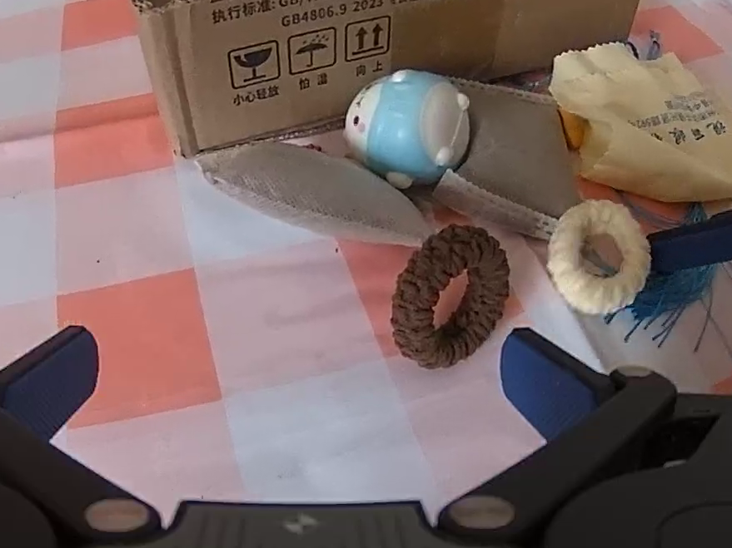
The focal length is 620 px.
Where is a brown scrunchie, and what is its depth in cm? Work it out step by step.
Position in the image: (456, 249)
Edges: (413, 359), (488, 233)
Size in pixels = √((488 − 413)² + (359 − 233)²) = 147 px
Physical size ≈ 4.6 cm
Distance = focal length × physical size ÷ size in pixels = 620 × 4.6 ÷ 147 = 19.4 cm
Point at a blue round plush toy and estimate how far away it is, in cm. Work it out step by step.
Position in the image: (405, 128)
Edges: (362, 89), (460, 162)
Size in pixels = √((460 − 362)² + (162 − 89)²) = 122 px
Physical size ≈ 4.6 cm
Distance = focal length × physical size ÷ size in pixels = 620 × 4.6 ÷ 122 = 23.4 cm
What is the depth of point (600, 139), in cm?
24.6
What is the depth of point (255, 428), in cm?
18.4
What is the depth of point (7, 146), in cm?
27.0
